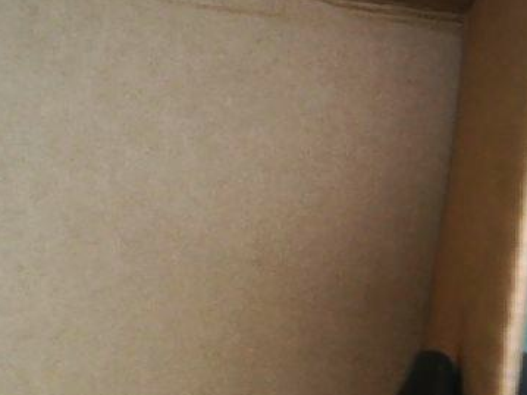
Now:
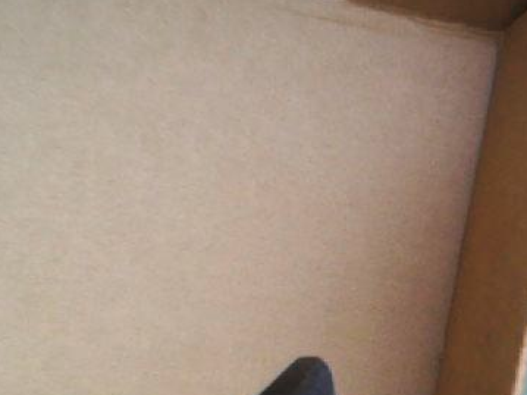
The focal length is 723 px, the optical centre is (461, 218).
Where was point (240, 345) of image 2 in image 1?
out of view
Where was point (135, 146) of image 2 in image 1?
out of view
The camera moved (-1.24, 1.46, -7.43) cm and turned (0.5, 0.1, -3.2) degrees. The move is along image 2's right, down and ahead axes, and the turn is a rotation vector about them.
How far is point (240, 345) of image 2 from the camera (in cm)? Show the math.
Match in image 1: out of view, so can't triangulate
Depth by eye: about 25.5 cm
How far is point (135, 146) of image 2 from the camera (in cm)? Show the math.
Match in image 1: out of view, so can't triangulate
Depth by eye: about 24.9 cm
